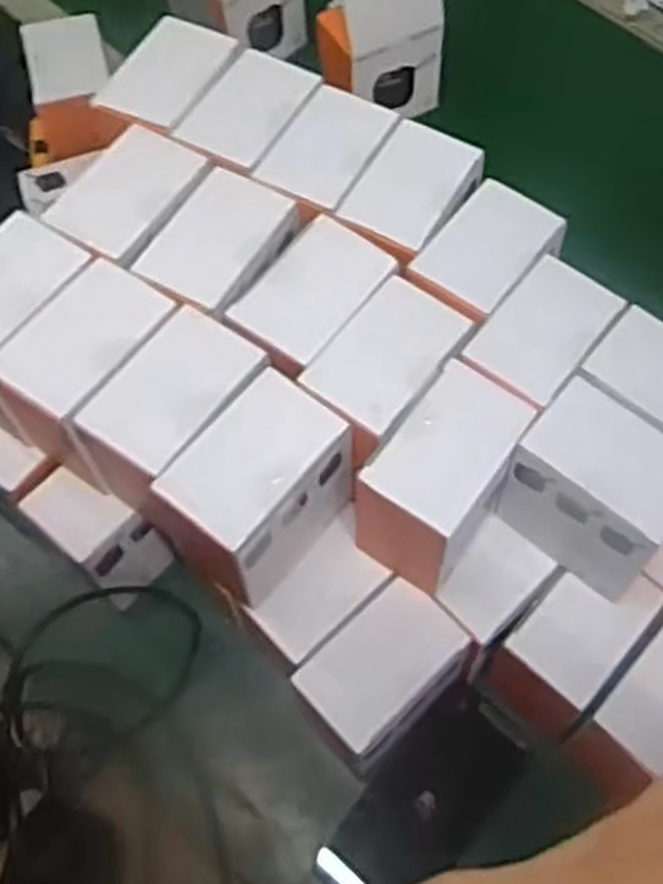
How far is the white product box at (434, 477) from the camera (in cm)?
59.2
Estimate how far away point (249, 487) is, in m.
0.55
